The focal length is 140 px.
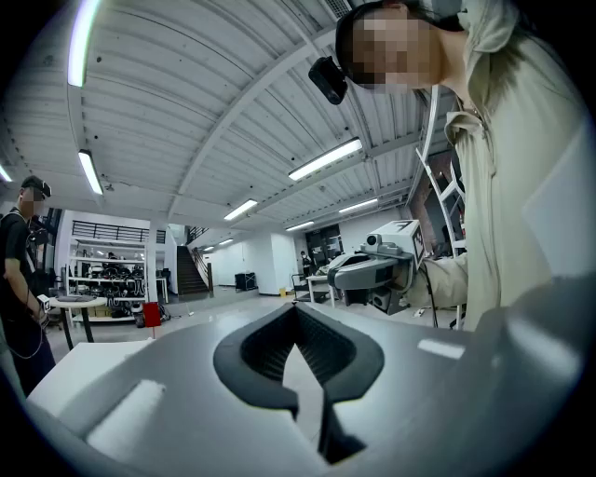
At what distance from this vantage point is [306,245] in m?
5.499

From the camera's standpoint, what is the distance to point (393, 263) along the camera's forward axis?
156 mm

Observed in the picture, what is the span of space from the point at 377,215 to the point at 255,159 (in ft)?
15.021

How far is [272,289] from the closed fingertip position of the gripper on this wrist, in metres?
5.359

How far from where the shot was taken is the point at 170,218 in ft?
10.947

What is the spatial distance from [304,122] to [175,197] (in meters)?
3.097

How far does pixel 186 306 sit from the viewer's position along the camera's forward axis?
10.812ft

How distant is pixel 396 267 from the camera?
0.160 m

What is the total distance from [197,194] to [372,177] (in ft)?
14.323

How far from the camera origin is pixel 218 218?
14.661 ft

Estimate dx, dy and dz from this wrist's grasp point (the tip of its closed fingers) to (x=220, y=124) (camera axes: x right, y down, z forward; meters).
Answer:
(-0.960, -1.417, 1.230)

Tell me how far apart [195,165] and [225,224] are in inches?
120.69

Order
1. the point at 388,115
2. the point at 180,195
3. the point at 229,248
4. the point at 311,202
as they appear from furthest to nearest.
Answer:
the point at 229,248 → the point at 311,202 → the point at 180,195 → the point at 388,115

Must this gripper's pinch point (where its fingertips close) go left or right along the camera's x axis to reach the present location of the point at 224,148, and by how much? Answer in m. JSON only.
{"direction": "left", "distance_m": 1.174}

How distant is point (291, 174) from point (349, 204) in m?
2.819

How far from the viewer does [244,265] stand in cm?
555.4

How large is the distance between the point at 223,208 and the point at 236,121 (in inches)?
112.21

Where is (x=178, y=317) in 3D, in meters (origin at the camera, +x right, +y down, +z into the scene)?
(-3.167, 2.207, 2.747)

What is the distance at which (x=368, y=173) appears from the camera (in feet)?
10.365

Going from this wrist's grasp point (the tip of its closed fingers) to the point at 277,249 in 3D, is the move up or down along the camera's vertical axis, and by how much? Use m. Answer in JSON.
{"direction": "down", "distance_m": 0.502}

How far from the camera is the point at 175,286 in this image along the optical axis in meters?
4.673

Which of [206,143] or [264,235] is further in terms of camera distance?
[264,235]

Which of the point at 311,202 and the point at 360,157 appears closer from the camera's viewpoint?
the point at 360,157

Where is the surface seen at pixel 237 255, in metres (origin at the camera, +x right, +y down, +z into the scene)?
(-2.565, 0.903, 5.666)

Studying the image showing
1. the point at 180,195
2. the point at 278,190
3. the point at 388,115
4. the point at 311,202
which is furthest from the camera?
the point at 311,202

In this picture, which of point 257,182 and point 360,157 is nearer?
point 360,157

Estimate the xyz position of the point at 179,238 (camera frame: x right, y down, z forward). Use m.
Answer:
(-5.249, 0.198, 5.172)
